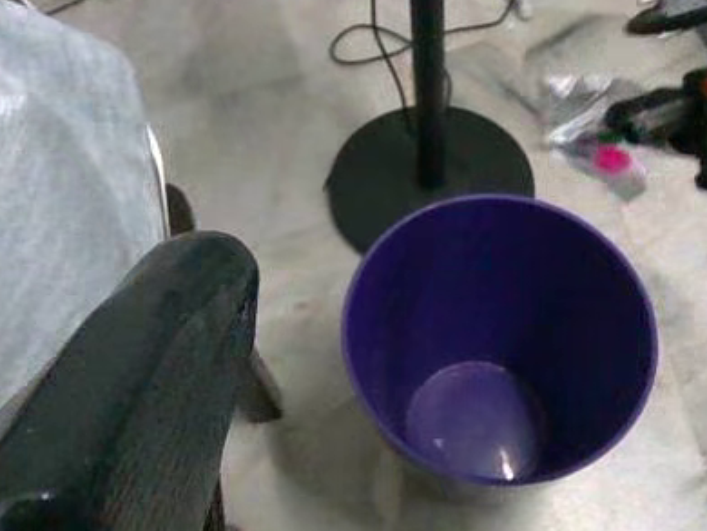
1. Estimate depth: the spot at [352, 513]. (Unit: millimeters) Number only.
831
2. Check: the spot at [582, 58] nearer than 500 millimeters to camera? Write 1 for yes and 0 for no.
0
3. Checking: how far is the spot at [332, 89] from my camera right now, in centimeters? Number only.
112.0
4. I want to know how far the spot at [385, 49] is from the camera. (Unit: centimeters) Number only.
115.5
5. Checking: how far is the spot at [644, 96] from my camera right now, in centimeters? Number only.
33.0
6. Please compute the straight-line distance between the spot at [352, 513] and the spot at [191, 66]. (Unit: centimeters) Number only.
71.3
